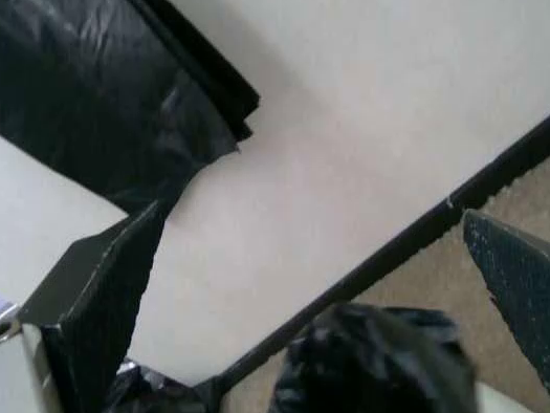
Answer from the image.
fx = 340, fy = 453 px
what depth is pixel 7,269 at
Approx. 69.8 centimetres
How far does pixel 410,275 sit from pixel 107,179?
Approx. 54.2 centimetres
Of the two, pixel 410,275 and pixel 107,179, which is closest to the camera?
Pixel 107,179
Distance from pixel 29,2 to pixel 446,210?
Approx. 62.5 centimetres
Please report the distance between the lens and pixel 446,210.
Approx. 59.0 centimetres
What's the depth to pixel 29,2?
Approx. 34.7 centimetres
